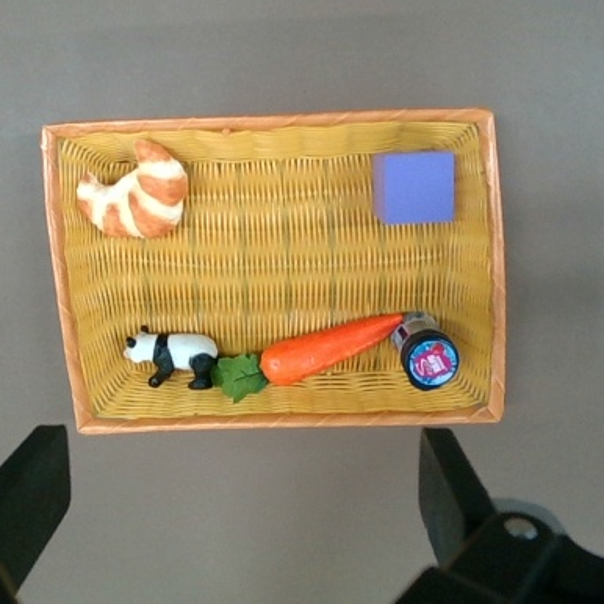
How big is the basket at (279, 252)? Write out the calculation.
Physical size: about 39.9 cm
Opposite edges: (55, 281), (503, 263)
Size in pixels = sqrt((503 - 55)^2 + (281 - 263)^2) = 448 px
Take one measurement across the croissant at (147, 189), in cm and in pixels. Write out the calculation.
Physical size: about 9.7 cm
Opposite edges: (95, 225), (182, 166)
Size in pixels = sqrt((182 - 95)^2 + (225 - 166)^2) = 105 px
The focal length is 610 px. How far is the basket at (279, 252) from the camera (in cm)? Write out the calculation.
Distance = focal length * physical size / size in pixels = 610 * 39.9 / 448 = 54.3 cm
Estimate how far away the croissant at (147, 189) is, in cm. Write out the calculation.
Distance = focal length * physical size / size in pixels = 610 * 9.7 / 105 = 56.4 cm
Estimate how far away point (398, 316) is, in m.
0.59
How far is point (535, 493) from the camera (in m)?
0.63
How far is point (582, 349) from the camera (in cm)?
61.0
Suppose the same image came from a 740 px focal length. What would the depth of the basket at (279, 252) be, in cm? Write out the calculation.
Distance = focal length * physical size / size in pixels = 740 * 39.9 / 448 = 65.9 cm
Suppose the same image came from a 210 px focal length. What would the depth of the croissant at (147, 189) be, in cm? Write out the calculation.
Distance = focal length * physical size / size in pixels = 210 * 9.7 / 105 = 19.4 cm
